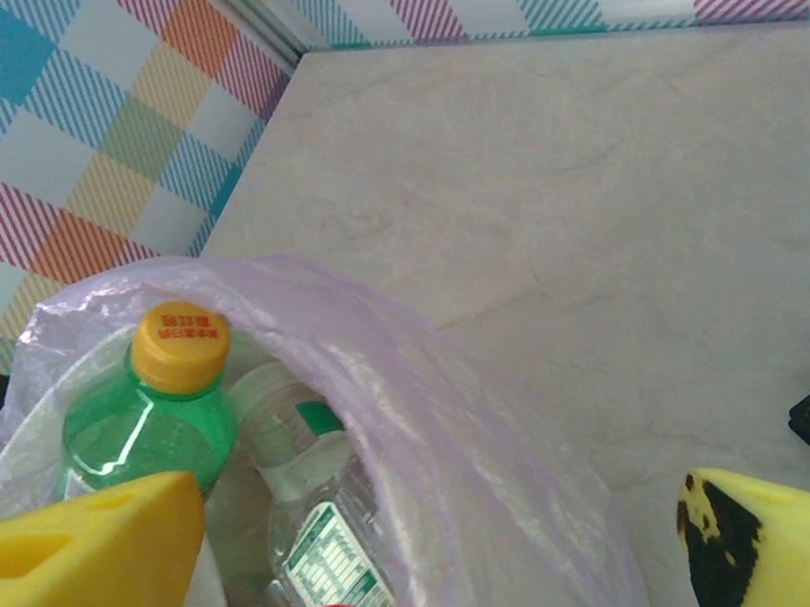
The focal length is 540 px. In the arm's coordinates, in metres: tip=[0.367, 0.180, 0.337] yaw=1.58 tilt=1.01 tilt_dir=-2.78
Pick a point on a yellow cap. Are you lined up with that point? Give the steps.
Yellow cap: at (180, 345)
Going straight down, the gripper lands at: (497, 509)
Error right in the picture ≈ -0.104 m
Error up in the picture ≈ 0.053 m
Picture right, in the arm's axes = (cos(yaw), sin(yaw)) = (cos(1.58), sin(1.58)) = (-0.009, 1.000)
Picture up, in the arm's axes = (-sin(yaw), cos(yaw)) = (-1.000, -0.009)
Move = error right × picture right + error up × picture up = -0.104 × (-0.009, 1.000) + 0.053 × (-1.000, -0.009) = (-0.052, -0.104) m
New position = tip + move = (0.367, 0.180) + (-0.052, -0.104) = (0.315, 0.076) m
Distance to move = √((-0.052)² + (-0.104)²) = 0.116 m
Lined up (within 0.02 m)? 0.116 ≥ 0.02, so no
